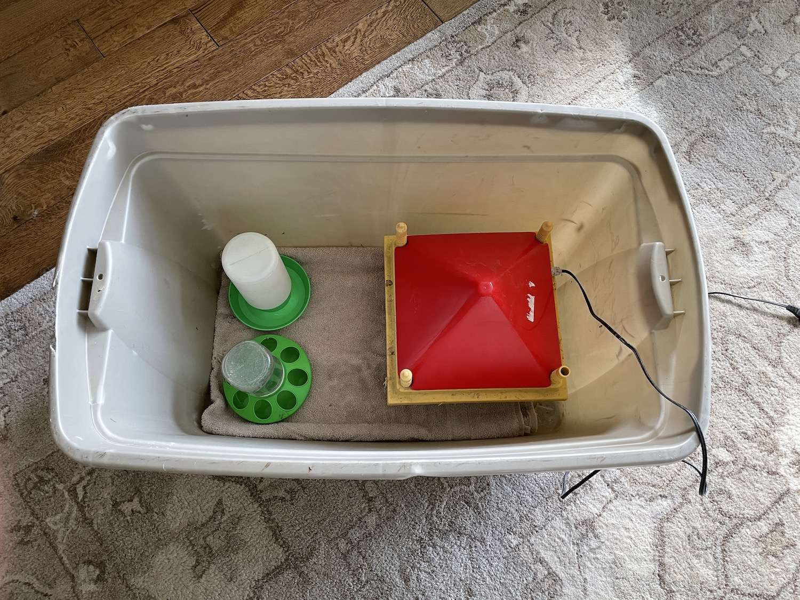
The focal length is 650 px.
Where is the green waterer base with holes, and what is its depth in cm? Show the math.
Pixel: (283, 393)
Edges: (248, 420), (302, 349)
Apparent span = √((302 - 248)² + (420 - 349)²) = 89 px
Actual span ≈ 16.0 cm
Depth = focal length × actual span / apparent span = 650 × 16.0 / 89 = 116.9 cm
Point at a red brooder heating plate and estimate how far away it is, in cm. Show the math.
Pixel: (475, 311)
Edges: (393, 274), (560, 350)
Apparent span = √((560 - 393)² + (350 - 274)²) = 183 px
Actual span ≈ 29.7 cm
Depth = focal length × actual span / apparent span = 650 × 29.7 / 183 = 105.5 cm
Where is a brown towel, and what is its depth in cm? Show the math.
Pixel: (349, 366)
Edges: (217, 303), (534, 430)
Apparent span = √((534 - 217)² + (430 - 303)²) = 341 px
Actual span ≈ 63.3 cm
Depth = focal length × actual span / apparent span = 650 × 63.3 / 341 = 120.7 cm
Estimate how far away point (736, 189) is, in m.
1.47
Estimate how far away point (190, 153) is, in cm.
105.5
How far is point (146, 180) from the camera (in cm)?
106.3
